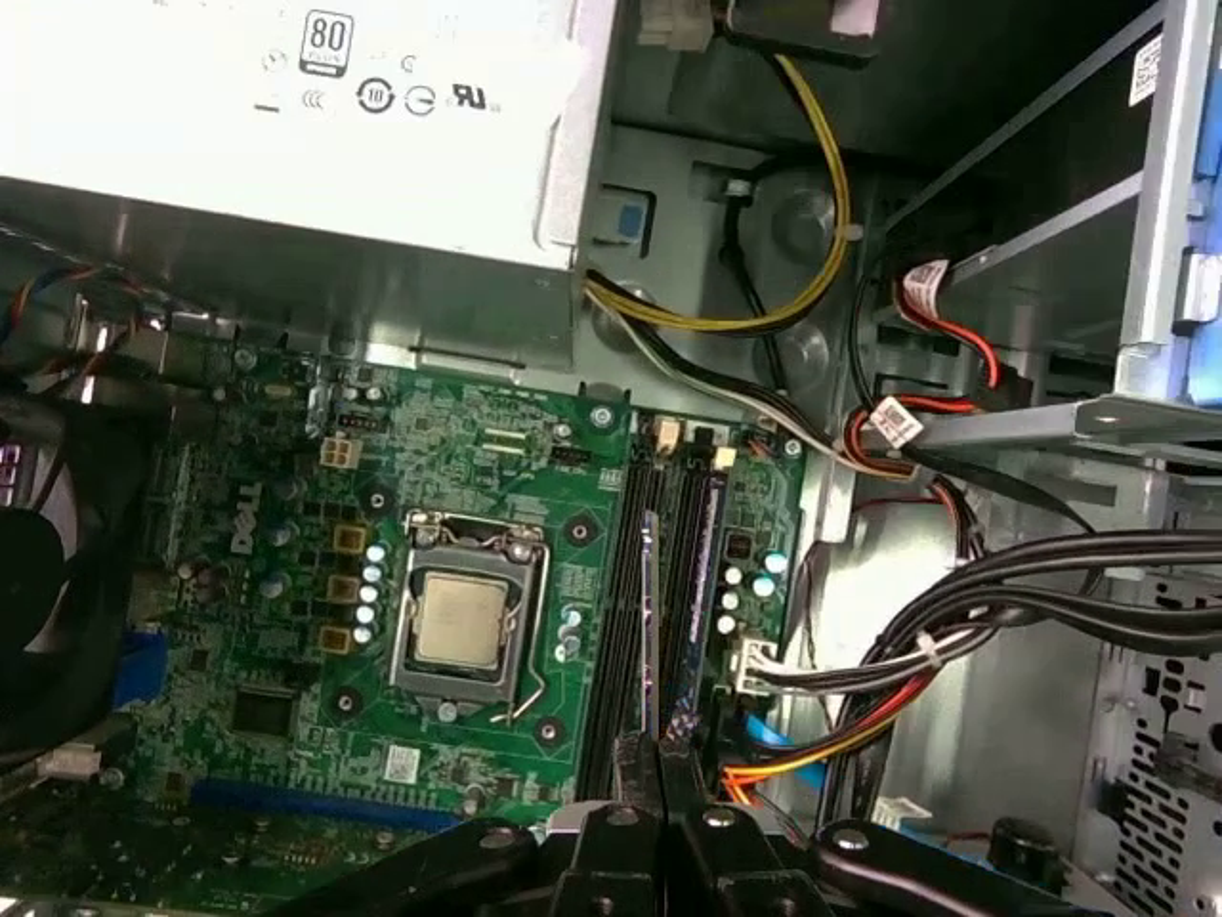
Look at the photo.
(1) In a depth visualization where nearer surfaces are drawn brighter, which would appear brighter, the grey power supply or the CPU socket?
Solution: the grey power supply
(2) At a constant speed, which of the grey power supply or the CPU socket would the camera reach sooner if heading straight for it?
Solution: the grey power supply
(3) Would it be wrong to say the grey power supply is in the left half of the picture?
Solution: no
(4) To drag the grey power supply toward the middle of the image, which side of it do you hold, left or right?
Solution: right
(5) A caption banner slides in from one edge of the photo. From which edge, top or bottom, must it come to cover the grey power supply before the CPU socket?
Solution: top
